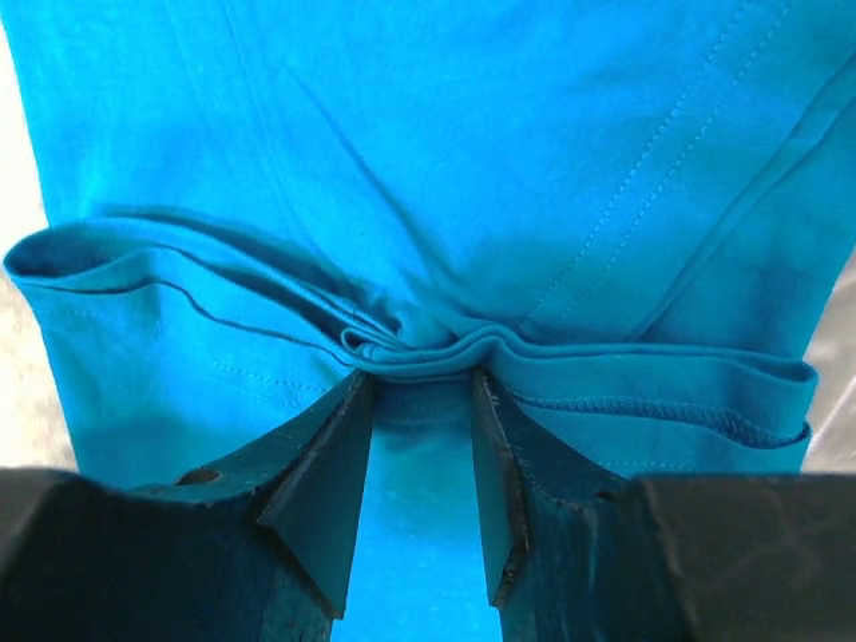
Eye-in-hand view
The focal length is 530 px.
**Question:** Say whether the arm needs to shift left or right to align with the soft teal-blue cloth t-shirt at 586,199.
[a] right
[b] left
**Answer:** [a] right

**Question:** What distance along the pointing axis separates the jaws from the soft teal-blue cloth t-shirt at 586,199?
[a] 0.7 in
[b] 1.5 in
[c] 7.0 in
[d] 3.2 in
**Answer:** [b] 1.5 in

